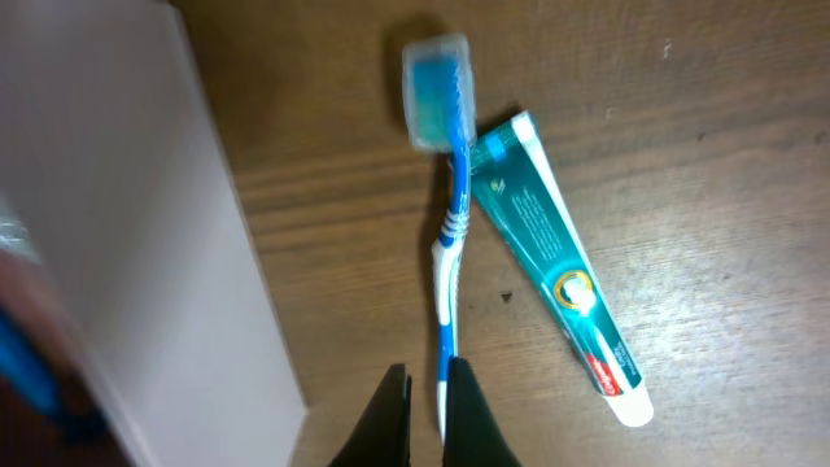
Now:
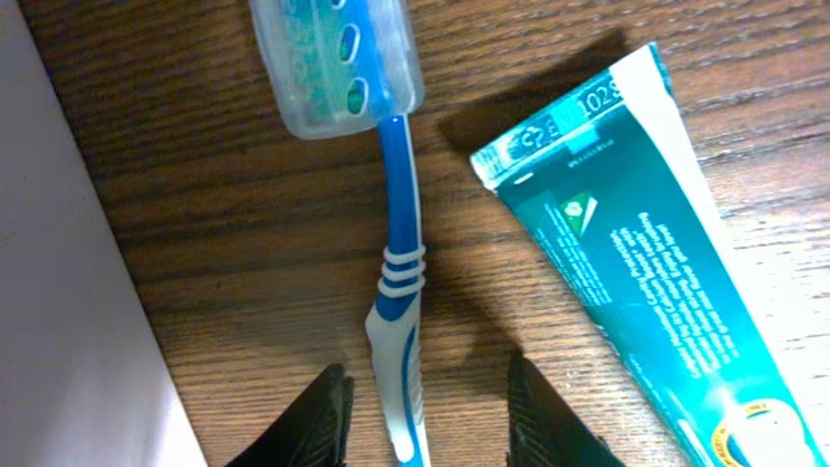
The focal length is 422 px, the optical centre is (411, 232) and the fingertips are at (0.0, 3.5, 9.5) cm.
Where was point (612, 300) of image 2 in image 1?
[512, 228]
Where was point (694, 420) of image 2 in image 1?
[547, 281]
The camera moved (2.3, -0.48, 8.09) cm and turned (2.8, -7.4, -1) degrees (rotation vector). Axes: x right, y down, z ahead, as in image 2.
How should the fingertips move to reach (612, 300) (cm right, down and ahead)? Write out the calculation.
Same point in image 1: (512, 228)
Lens distortion: small
Without the rotation = (512, 228) rotated by (-2.8, 7.4, 1) degrees = (572, 251)
Shift in y = 251 − 300 = -49 px
Pixels from centre = 251 − 232 = 19 px
Depth = (focal length × move down − pixels from centre × move ahead) / shift = (422 × (-0.48) − 19 × 8.09) / (-49) = (-202.56 − 153.71) / (-49) = -356.27 / (-49) = 7.3 cm
Right of the camera = (x − centre x) × depth / focal length = (612 − 411) × 7.3 / 422 = 3.5 cm
Down from the camera = (y − centre y) × depth / focal length = (300 − 232) × 7.3 / 422 = 1.2 cm
Offset = (right, down, depth) − fingertips = (3.5, 1.2, 7.3) − (0.0, 3.5, 9.5) = (3.5, -2.3, -2.2) cm
Between the fingers? no
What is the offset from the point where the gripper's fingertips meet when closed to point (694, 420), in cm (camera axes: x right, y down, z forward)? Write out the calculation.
Same point in image 1: (547, 281)
Lens distortion: small
Without the rotation = (547, 281) rotated by (-2.8, 7.4, 1) degrees = (610, 308)
Shift in y = 308 − 420 = -112 px
Pixels from centre = 308 − 232 = 76 px
Depth = (focal length × move down − pixels from centre × move ahead) / shift = (422 × (-0.48) − 76 × 8.09) / (-112) = (-202.56 − 614.84) / (-112) = -817.4 / (-112) = 7.3 cm
Right of the camera = (x − centre x) × depth / focal length = (694 − 411) × 7.3 / 422 = 4.9 cm
Down from the camera = (y − centre y) × depth / focal length = (420 − 232) × 7.3 / 422 = 3.3 cm
Offset = (right, down, depth) − fingertips = (4.9, 3.3, 7.3) − (0.0, 3.5, 9.5) = (4.9, -0.2, -2.2) cm
Between the fingers? maybe
